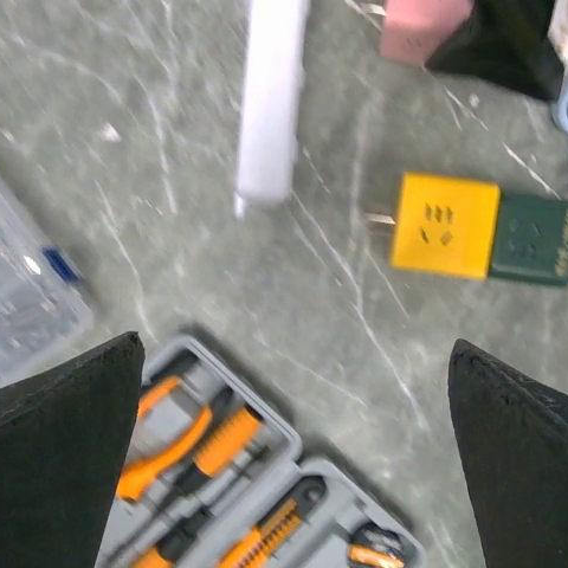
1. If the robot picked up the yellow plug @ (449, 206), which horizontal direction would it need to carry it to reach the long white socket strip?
Left.
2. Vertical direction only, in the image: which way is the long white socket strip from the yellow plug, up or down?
Up.
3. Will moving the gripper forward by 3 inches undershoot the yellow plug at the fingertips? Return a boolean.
True
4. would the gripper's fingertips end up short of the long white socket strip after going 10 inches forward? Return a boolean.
False
